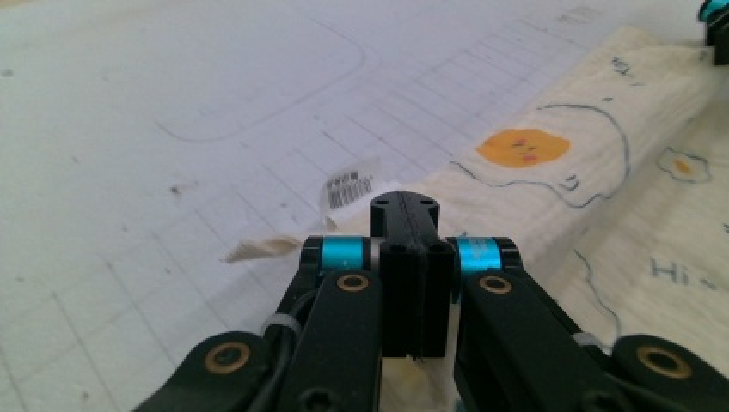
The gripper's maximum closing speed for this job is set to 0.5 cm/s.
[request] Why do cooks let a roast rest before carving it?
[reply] Resting helps the meat hold on to its juices when it is sliced.
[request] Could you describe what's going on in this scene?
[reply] A black gripper with blue accents is at a cream cloth printed with doodles and orange shapes. The cloth lies on a pale surface marked with faint grid lines and a curved line. Part of another device with a blue accent shows in the top right corner.
[request] Could you work out the distance between the spot at (167, 179) and the spot at (122, 320)? Use a full sentence.
[reply] Measured point to point, the spot at (167, 179) and the spot at (122, 320) are 0.071 metres apart.
[request] Straight-line distance, the cloth at pixel (551, 181) to the barcode label at pixel (348, 187)? Use a full sentence.
[reply] As the crow flies, the cloth at pixel (551, 181) to the barcode label at pixel (348, 187) is 0.092 metres.
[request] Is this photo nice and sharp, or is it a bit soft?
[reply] It is a bit soft and grainy, with fine details looking slightly blurred.
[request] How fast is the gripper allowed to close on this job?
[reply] It may close at up to 0.5 cm/s.
[request] How much is the distance from the spot at (277, 187) to the spot at (148, 50)? Use a full sentence.
[reply] The distance separating the spot at (277, 187) and the spot at (148, 50) is roughly 0.159 metres.
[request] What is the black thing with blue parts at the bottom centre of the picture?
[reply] A robot gripper
